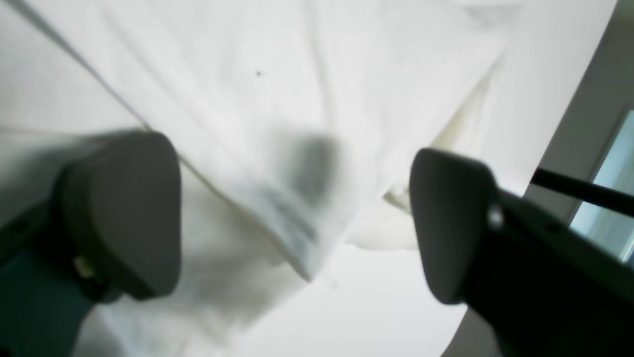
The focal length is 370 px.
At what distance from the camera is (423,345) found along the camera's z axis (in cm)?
27.0

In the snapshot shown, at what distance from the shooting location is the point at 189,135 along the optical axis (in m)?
0.113

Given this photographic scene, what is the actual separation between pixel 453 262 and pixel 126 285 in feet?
0.222

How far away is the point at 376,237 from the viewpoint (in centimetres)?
19.5

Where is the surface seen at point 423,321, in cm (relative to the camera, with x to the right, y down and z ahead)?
(7.3, 9.9, 25.8)

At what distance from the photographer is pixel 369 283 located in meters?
0.211

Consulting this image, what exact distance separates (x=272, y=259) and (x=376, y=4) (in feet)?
0.357

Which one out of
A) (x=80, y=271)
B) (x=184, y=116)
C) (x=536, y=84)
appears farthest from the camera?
(x=536, y=84)

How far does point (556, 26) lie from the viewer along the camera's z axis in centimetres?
23.7

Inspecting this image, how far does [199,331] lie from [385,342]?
13.7cm

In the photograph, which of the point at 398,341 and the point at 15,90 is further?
the point at 398,341

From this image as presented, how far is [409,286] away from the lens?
0.775ft

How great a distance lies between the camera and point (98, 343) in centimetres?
12.5

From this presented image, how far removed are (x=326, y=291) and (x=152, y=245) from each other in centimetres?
13.2

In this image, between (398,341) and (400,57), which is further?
(398,341)

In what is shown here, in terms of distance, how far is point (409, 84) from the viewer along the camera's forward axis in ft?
0.529

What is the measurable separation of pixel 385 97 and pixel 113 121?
10.3cm

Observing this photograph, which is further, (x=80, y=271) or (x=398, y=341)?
(x=398, y=341)

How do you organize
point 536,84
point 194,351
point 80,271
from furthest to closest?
1. point 536,84
2. point 194,351
3. point 80,271

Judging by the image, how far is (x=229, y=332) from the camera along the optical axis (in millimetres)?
161

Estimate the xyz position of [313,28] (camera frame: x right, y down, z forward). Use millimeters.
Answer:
(-2, -51, 128)

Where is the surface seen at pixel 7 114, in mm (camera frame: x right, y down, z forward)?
(-76, -16, 85)

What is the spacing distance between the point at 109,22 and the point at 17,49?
0.072 feet
